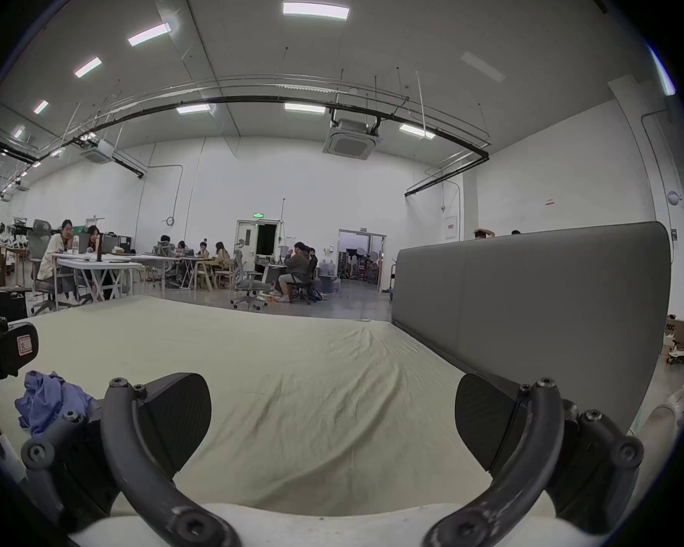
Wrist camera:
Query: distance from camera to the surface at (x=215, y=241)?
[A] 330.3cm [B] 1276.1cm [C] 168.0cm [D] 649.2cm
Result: D
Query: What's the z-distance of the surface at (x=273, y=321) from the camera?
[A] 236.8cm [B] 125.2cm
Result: B
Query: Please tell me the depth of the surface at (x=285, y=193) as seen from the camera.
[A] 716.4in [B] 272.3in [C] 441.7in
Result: B
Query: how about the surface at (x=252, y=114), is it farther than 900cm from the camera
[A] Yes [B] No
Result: B
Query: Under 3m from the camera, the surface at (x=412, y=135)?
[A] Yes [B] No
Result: B
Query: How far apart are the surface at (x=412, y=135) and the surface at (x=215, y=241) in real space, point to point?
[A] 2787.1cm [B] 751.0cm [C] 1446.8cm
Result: B
